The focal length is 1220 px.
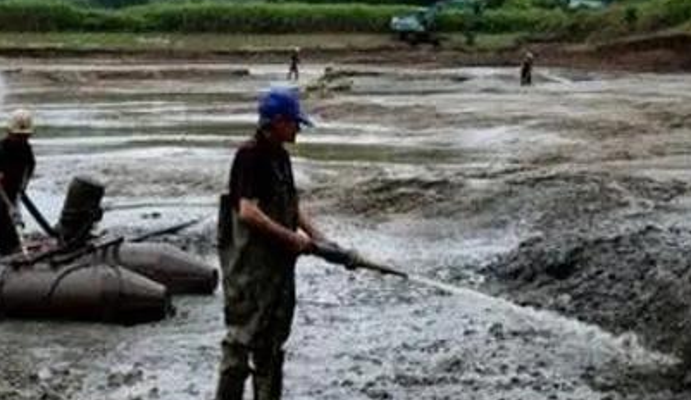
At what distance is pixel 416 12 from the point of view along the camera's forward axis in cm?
6403

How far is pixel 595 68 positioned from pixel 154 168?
3090 centimetres

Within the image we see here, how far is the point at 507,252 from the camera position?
42.9ft

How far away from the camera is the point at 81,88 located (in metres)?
41.9

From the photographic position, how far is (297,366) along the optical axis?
9032 millimetres

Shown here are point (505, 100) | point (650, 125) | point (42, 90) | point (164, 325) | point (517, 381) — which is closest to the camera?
point (517, 381)

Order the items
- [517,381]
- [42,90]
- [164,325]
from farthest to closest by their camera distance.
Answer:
1. [42,90]
2. [164,325]
3. [517,381]

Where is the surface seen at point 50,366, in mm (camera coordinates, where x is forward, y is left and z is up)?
(9060, 2204, -1245)

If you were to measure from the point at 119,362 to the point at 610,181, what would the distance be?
8742 millimetres

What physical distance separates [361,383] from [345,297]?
2.91 metres

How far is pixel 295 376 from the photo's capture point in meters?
8.75

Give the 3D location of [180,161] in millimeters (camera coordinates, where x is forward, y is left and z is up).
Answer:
(21474, 2932, 686)

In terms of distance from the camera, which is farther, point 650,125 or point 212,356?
point 650,125

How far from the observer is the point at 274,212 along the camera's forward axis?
7.19 meters

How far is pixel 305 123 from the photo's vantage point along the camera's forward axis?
700 centimetres

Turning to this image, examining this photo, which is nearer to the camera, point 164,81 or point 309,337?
point 309,337

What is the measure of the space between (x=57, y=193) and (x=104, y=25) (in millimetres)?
48424

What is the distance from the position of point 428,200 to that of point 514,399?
807 centimetres

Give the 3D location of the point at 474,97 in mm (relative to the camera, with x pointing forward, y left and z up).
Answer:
(35098, -3708, 2947)

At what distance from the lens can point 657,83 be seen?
126 feet

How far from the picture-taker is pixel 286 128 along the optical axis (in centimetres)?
689

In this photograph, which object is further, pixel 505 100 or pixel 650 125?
pixel 505 100

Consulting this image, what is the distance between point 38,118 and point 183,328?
22.3m
